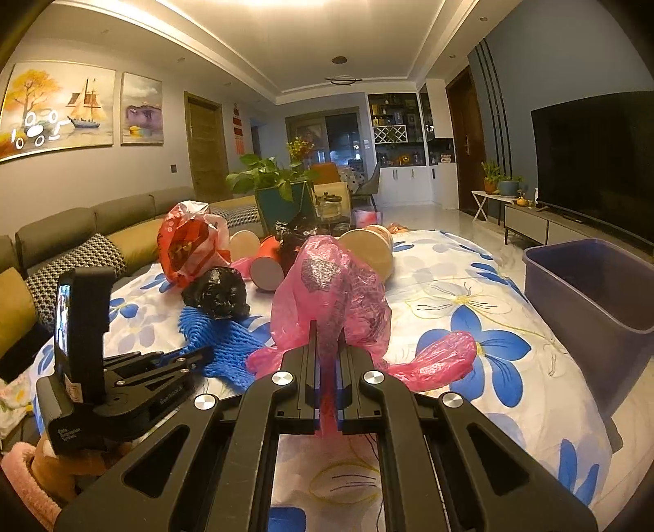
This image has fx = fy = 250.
Tell me how far into the scene the point at <410, 193> sits, measured from the camera. (Unit: m) Use a full sentence. Answer: The camera sees the point at <410, 193> at a depth of 4.53 m.
Tell me how far into the scene the point at <487, 84> sits, measured from the camera. (Unit: m) Use a full sentence. Answer: Relative to the camera, the point at <487, 84> sits at a depth of 1.96 m.
how far away is the point at <258, 229> from the camera in this shot
(Unit: m) Use a full sentence. Answer: The point at <258, 229> has a depth from the camera of 1.81 m.
